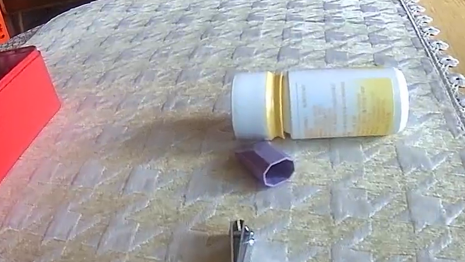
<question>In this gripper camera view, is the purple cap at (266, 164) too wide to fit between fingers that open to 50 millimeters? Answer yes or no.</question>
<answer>No.</answer>
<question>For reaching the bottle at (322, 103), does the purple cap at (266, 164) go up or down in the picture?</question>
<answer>Up.</answer>
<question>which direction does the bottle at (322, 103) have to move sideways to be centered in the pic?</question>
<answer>Left.</answer>
